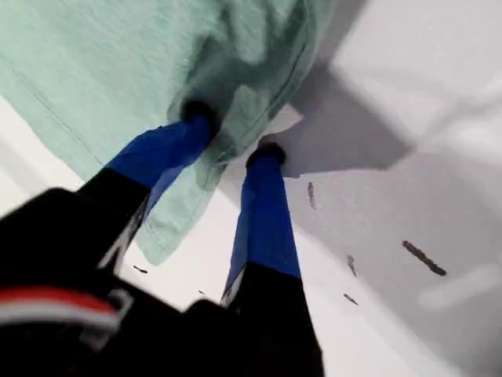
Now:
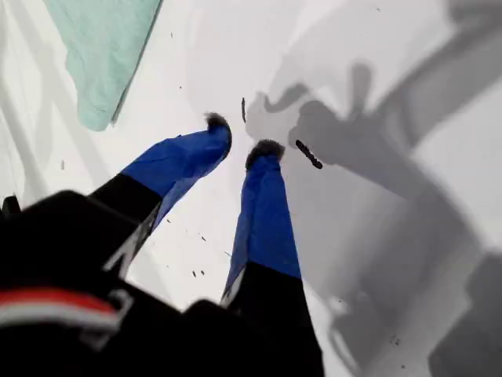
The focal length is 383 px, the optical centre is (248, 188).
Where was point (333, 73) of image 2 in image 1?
[475, 195]
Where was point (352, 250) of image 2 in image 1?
[489, 351]
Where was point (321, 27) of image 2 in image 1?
[458, 148]
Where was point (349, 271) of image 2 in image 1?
[483, 366]
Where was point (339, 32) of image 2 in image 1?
[487, 156]
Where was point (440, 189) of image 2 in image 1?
out of view
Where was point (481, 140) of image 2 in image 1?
out of view
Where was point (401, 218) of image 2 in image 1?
out of view
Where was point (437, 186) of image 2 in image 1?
out of view
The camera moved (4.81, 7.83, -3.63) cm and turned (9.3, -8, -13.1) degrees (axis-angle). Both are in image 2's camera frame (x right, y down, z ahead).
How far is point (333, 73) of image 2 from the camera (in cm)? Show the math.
Match in image 1: (475, 195)
Lens distortion: small
Without the rotation = (475, 195) rotated by (-9.3, 8, 13.1) degrees = (546, 327)
Disparity in y = 327 - 73 = 254 px
Pixels from centre = 327 - 188 = 139 px
Depth = (focal length × move down - pixels from centre × move ahead) / disparity = (383 × 7.83 - 139 × (-3.63)) / 254 = (2998.89 - (-504.57)) / 254 = 3503.46 / 254 = 13.8 cm
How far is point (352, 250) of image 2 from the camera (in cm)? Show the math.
Match in image 1: (489, 351)
Lens distortion: small
Without the rotation = (489, 351) rotated by (-9.3, 8, 13.1) degrees = (541, 525)
Disparity in y = 525 - 250 = 275 px
Pixels from centre = 525 - 188 = 337 px
Depth = (focal length × move down - pixels from centre × move ahead) / disparity = (383 × 7.83 - 337 × (-3.63)) / 275 = (2998.89 - (-1223.31)) / 275 = 4222.2 / 275 = 15.4 cm
